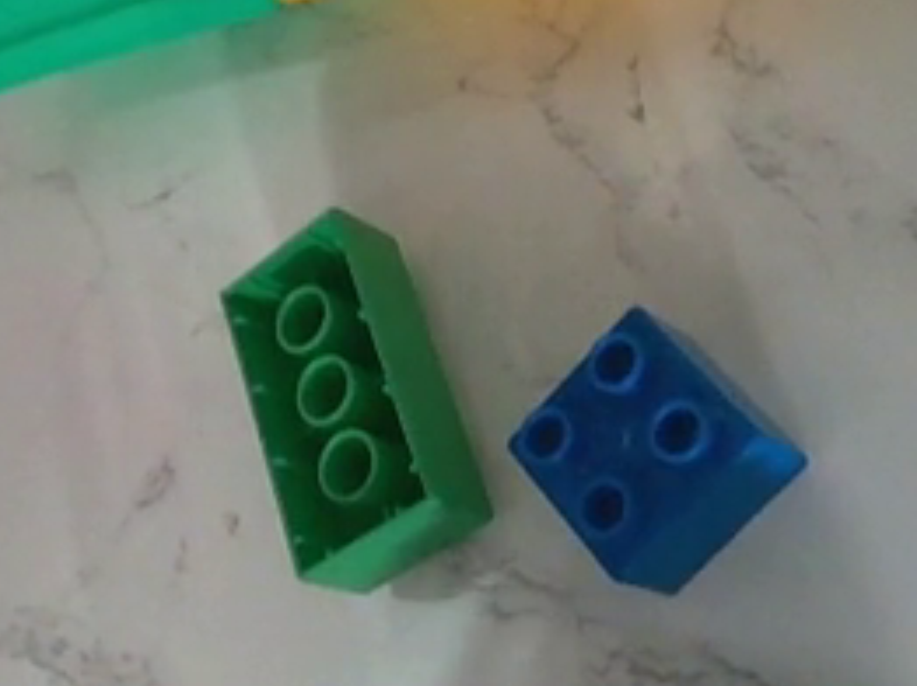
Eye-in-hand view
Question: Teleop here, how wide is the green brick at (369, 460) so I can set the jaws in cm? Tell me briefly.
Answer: Roughly 3.5 centimeters.

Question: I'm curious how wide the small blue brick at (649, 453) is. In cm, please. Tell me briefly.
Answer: About 3.6 centimeters across.

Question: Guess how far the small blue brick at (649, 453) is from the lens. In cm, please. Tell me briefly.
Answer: Somewhere near 20.7 centimeters.

